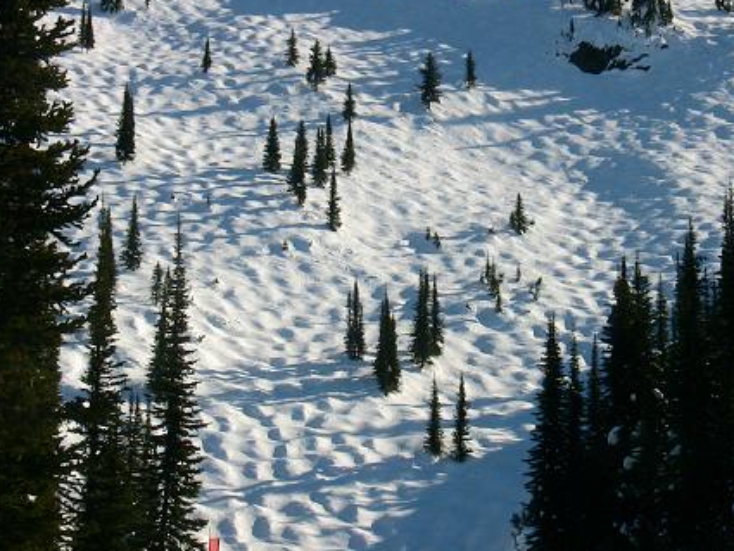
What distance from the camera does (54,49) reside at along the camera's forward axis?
16.6 meters

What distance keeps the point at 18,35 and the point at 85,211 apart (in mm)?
3181

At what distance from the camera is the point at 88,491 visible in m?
28.5

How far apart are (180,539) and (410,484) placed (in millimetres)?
45291

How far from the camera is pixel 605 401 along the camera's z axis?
4723 cm

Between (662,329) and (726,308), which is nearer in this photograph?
(726,308)

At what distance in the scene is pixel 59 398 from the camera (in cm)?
1622

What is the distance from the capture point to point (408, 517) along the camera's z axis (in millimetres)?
71512

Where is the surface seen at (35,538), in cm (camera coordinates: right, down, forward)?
(-514, 407, 1549)

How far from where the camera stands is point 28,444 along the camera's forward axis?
51.1ft

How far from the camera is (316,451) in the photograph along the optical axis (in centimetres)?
8015

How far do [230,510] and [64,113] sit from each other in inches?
2283

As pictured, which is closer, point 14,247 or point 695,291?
point 14,247

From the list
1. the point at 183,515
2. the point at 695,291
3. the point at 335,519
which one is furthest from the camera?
the point at 335,519

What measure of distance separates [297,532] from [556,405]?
2583 centimetres

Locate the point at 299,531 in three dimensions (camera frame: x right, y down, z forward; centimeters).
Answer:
(-470, 1801, 6932)

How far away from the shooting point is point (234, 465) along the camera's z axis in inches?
3032

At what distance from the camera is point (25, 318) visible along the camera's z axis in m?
15.3

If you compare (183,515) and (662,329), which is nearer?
(183,515)

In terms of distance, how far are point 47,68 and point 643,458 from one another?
31.3 m

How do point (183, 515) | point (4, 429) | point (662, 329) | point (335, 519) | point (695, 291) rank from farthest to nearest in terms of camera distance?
1. point (335, 519)
2. point (662, 329)
3. point (695, 291)
4. point (183, 515)
5. point (4, 429)

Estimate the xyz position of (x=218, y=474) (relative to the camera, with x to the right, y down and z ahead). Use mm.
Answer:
(-11353, 15225, 75640)

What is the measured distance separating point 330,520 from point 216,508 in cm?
823
